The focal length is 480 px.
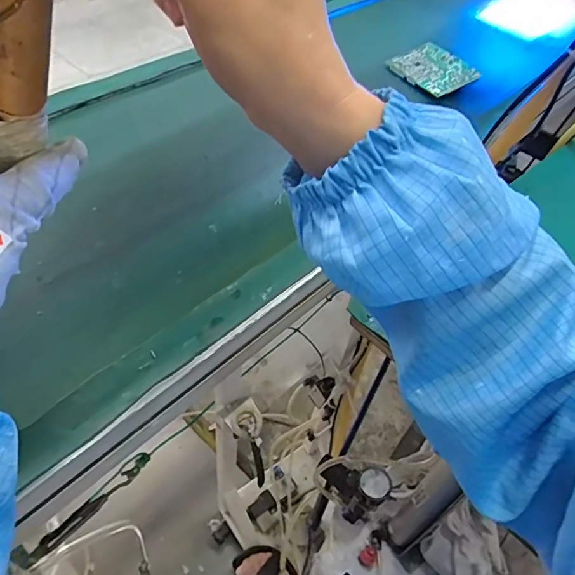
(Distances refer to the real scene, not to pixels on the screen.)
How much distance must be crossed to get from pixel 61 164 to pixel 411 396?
0.220m

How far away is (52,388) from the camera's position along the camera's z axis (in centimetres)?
38.8

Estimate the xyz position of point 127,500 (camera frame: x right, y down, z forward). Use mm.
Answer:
(-354, 470, 1053)

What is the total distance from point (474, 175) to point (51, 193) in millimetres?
197

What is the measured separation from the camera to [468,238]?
0.193 metres

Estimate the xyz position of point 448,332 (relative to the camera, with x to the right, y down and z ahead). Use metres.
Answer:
(0.075, 0.021, 0.222)

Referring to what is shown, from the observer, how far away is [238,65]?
0.174 metres

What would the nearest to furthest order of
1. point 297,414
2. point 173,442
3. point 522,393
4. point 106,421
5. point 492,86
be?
point 522,393 → point 106,421 → point 297,414 → point 492,86 → point 173,442

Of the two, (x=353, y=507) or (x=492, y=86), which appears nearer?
(x=353, y=507)

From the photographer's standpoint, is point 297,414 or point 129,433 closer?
point 129,433

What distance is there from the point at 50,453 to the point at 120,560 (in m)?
0.811

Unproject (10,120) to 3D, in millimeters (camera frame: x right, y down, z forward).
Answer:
(-128, -77, 220)

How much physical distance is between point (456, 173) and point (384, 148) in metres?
0.030

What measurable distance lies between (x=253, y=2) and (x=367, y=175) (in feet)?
0.247

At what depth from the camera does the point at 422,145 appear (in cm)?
19.5

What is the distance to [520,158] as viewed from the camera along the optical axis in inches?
60.99

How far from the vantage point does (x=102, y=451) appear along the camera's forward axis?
1.262 feet

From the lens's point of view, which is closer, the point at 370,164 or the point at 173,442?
the point at 370,164

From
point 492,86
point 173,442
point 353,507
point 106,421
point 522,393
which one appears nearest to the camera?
point 522,393

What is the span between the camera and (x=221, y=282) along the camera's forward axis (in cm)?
47.7

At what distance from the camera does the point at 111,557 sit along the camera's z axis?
100.1 centimetres

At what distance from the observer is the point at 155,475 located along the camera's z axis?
3.628 ft

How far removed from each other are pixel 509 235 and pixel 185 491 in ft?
3.605
